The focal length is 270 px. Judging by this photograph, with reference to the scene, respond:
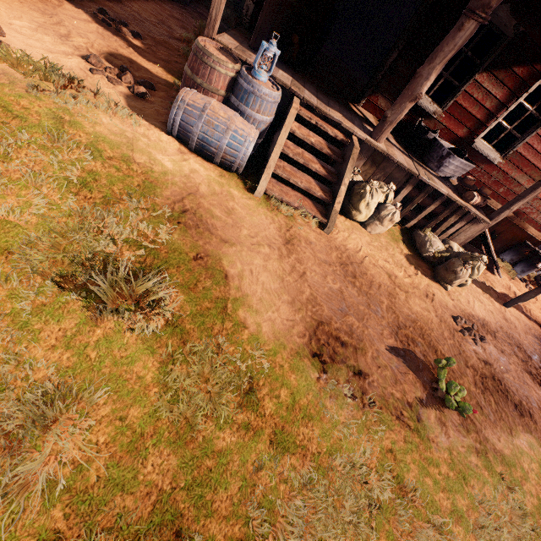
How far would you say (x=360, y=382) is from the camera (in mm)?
2820

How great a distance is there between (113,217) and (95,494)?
199 cm

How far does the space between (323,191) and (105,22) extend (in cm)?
452

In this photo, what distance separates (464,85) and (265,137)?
14.0 feet

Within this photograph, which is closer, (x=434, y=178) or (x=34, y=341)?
(x=34, y=341)

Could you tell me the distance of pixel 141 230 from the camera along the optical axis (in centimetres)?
249

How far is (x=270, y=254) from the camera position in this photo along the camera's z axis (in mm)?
3125

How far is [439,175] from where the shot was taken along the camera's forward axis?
573 cm

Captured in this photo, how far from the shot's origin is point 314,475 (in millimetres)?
2191

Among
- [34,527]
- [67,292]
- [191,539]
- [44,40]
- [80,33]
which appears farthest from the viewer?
[80,33]

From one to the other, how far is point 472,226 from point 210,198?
5554 millimetres

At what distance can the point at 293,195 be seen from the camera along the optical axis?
3.98 m

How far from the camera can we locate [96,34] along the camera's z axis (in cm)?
414

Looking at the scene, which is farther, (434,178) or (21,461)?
(434,178)

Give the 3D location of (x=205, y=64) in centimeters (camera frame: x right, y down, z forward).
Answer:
(-80, -256, 337)

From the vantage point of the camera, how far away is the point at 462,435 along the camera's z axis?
3146 millimetres

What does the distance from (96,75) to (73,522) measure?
4.51 m

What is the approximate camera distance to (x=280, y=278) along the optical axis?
9.84 feet

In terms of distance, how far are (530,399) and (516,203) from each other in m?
3.54

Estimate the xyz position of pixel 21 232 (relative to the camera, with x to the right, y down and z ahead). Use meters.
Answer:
(-1.88, -0.29, 2.04)

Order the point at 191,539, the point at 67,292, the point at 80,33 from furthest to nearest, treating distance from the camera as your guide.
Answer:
1. the point at 80,33
2. the point at 67,292
3. the point at 191,539

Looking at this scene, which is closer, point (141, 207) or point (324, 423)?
point (324, 423)

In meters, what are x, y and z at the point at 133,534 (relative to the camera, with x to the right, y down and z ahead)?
(-0.84, 1.62, 1.65)
